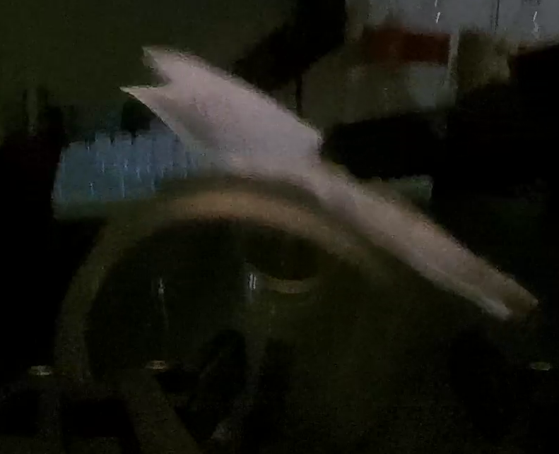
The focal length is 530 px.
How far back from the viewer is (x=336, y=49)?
30.49 inches

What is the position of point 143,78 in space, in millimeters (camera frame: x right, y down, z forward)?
(-193, -203, 712)

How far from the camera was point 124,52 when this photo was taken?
69.2 centimetres

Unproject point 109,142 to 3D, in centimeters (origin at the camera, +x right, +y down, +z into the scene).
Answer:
(-17.3, -8.3, 51.9)

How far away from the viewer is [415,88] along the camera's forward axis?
836mm

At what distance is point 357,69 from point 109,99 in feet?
1.222

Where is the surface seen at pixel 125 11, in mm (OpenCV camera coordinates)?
(-218, -287, 672)

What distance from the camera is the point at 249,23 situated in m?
0.726

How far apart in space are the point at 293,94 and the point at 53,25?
14.41 inches

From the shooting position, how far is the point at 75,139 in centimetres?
56.2

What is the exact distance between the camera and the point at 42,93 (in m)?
0.675

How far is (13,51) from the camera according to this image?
64.4cm

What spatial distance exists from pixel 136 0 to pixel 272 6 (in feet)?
0.637

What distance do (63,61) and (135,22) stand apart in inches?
4.42

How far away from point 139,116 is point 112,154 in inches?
5.07

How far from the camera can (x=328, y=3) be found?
746 millimetres

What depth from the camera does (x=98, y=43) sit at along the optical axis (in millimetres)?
677
